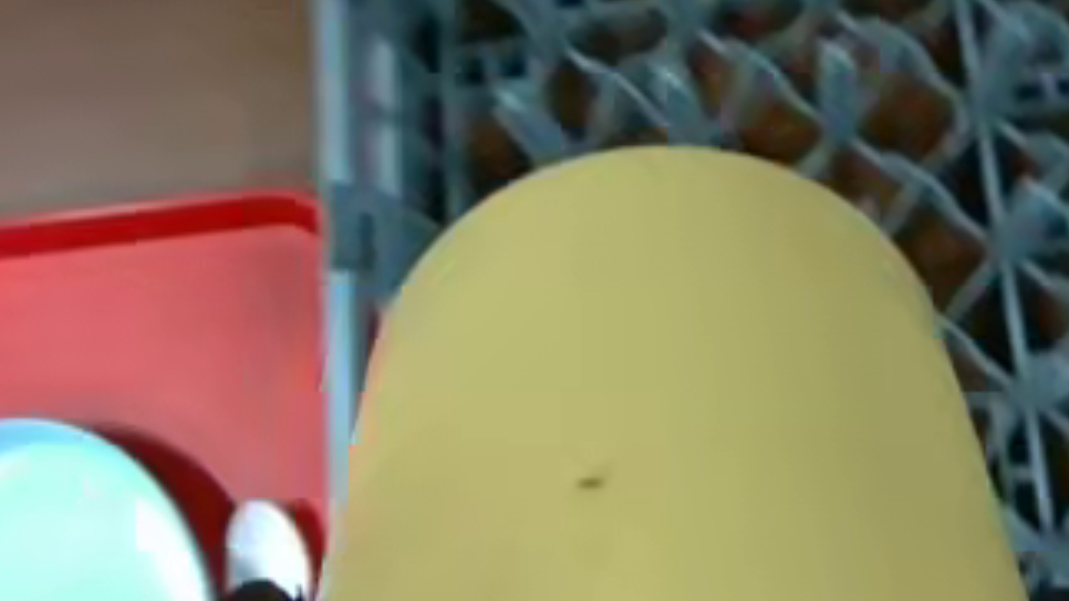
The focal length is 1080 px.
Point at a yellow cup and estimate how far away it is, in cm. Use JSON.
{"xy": [668, 476], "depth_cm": 7.6}
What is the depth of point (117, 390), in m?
0.446
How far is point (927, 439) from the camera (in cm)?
8.7
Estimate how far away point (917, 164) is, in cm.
40.3
